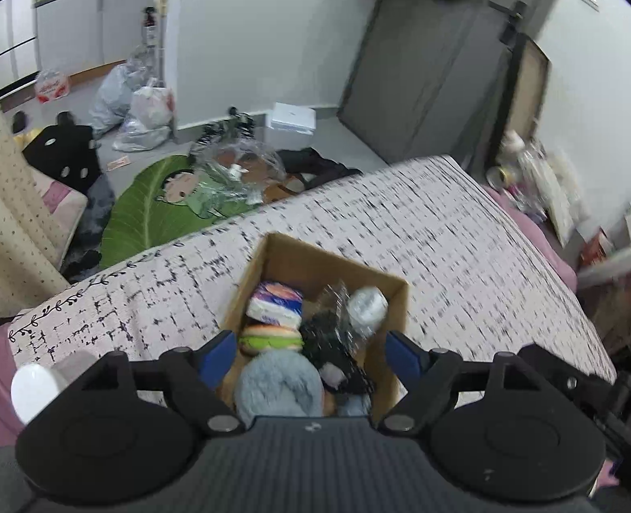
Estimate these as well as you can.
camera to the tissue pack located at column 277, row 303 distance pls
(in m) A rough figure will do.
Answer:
Around 0.28 m.
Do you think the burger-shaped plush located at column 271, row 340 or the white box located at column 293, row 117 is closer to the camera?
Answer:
The burger-shaped plush sits closer.
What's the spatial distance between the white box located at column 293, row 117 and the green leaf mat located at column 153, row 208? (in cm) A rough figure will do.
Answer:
Just about 70 cm.
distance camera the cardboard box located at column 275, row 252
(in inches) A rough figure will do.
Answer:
The cardboard box located at column 275, row 252 sits about 12 in away.
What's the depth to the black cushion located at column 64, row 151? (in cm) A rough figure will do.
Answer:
The black cushion located at column 64, row 151 sits about 70 cm away.
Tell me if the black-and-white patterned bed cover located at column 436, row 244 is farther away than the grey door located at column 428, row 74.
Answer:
no
